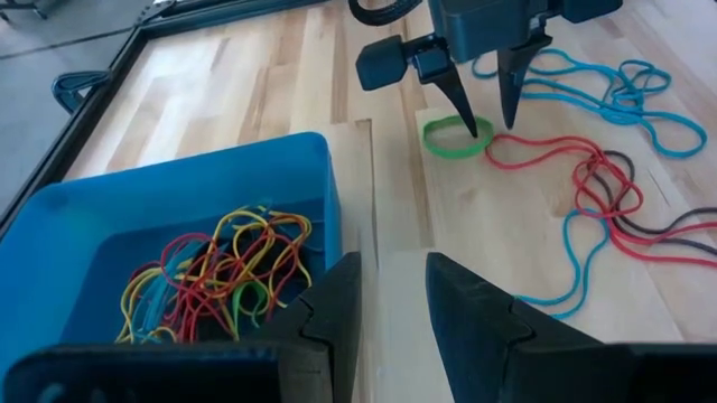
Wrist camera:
Relative to the end effector, the teal-blue bin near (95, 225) falls on the left.
Measured along the approach axis, the fingertips are short of the teal-blue bin by 21 cm.
